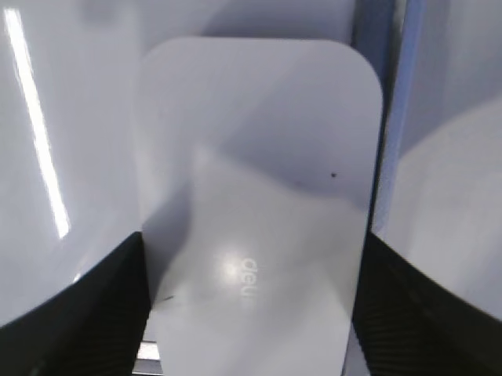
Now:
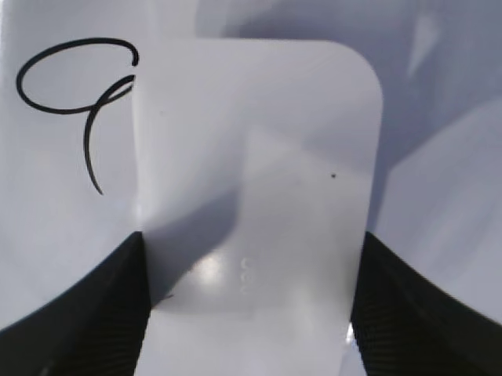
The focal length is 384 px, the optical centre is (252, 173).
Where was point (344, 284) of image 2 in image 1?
moved
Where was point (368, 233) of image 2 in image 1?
on the gripper
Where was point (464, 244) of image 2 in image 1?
out of view
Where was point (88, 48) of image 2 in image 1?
out of view
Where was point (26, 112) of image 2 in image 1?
out of view
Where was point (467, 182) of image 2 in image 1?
out of view
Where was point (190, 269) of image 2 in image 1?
moved
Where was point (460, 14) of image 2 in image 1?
out of view
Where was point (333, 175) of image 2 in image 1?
moved
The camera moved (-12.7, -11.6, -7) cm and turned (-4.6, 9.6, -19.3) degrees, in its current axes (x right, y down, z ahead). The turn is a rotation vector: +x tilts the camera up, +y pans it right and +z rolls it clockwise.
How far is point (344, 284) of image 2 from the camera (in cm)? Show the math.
Same point in image 1: it moved, so can't triangulate
Depth ≈ 11.0 cm
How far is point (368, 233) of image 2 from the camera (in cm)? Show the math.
Same point in image 1: it moves with the camera, so can't triangulate
Depth ≈ 11.1 cm
